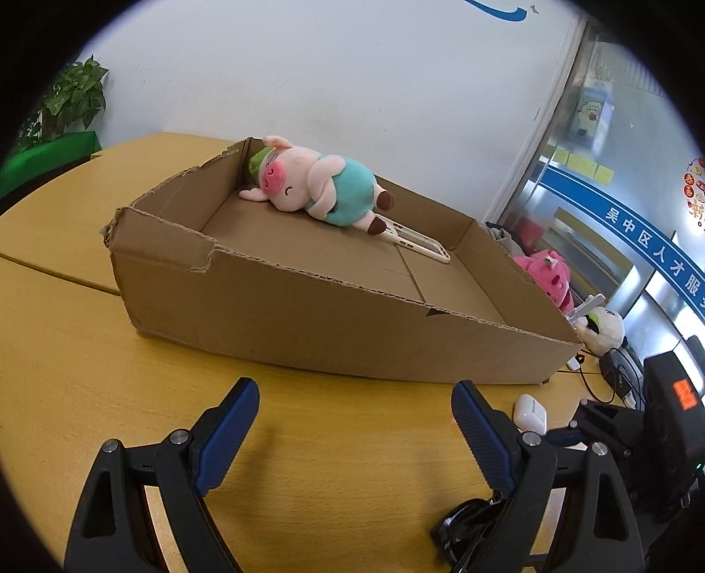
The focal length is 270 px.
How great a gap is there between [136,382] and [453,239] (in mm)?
537

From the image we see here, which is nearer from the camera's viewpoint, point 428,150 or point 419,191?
point 428,150

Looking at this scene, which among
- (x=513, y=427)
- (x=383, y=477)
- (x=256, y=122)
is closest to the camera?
(x=513, y=427)

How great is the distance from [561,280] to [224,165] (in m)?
0.690

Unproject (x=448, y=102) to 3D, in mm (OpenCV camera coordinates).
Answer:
(321, -696, 695)

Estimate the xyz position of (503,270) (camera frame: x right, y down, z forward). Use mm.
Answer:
(240, -57, 389)

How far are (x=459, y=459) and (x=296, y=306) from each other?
0.507ft

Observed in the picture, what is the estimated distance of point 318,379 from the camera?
0.575ft

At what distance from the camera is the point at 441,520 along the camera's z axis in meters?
0.118

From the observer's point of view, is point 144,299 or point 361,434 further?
point 361,434

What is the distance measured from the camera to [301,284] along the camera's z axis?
0.372 feet

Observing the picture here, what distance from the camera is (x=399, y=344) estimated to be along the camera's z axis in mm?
158

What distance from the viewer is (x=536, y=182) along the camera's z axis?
2.874ft

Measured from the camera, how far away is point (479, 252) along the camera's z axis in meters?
0.451

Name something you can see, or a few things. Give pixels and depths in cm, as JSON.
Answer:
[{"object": "torn brown cardboard box", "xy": [308, 305], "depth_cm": 12.4}, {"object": "cream phone case", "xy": [419, 243], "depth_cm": 45.4}, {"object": "pink plush pig", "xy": [317, 185], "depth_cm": 30.8}]

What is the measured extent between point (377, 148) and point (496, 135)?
0.480 metres

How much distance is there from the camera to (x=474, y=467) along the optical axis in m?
0.159

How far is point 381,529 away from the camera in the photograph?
0.109 metres
